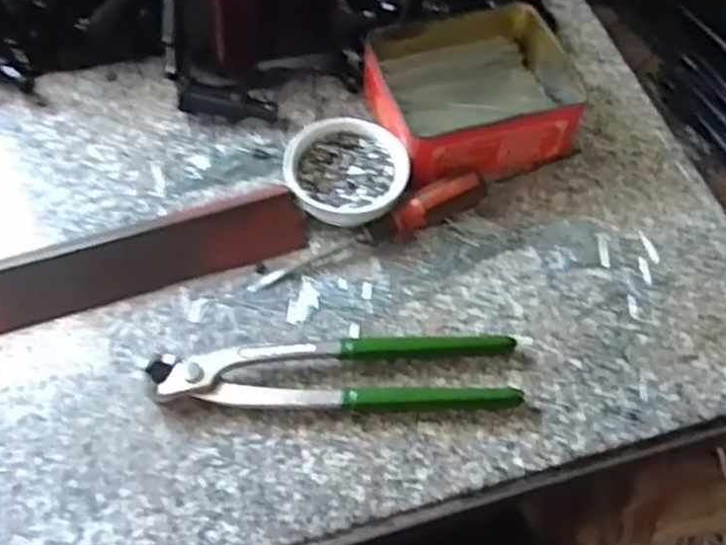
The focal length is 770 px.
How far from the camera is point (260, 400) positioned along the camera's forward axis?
404mm

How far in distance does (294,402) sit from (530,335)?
14.3 centimetres

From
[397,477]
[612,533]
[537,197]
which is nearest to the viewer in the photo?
[397,477]

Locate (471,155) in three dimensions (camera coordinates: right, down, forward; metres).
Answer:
(0.068, -0.074, 0.486)

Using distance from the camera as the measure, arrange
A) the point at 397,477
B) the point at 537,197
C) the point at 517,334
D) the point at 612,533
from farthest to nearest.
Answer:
1. the point at 612,533
2. the point at 537,197
3. the point at 517,334
4. the point at 397,477

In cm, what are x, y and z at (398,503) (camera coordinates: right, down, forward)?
(1.8, 11.7, 39.4)

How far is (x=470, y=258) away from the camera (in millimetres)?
471

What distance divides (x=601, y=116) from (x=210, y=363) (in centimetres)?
32.1

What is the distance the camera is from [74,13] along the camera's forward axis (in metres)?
0.51

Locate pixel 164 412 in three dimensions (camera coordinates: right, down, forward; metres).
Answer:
(-0.106, 0.075, 0.413)

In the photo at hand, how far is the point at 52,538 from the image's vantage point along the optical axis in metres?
0.38

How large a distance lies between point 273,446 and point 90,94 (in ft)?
0.95

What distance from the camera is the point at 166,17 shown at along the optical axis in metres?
0.54

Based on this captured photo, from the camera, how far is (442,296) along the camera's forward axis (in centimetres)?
45.8

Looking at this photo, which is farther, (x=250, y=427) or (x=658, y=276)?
(x=658, y=276)

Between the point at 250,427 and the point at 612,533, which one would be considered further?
the point at 612,533

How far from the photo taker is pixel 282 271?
1.514 feet

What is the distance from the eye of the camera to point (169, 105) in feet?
1.74

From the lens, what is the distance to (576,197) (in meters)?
0.50

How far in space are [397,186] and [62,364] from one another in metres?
0.22

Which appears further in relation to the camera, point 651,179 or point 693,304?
point 651,179

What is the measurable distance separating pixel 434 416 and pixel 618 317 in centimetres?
12.9
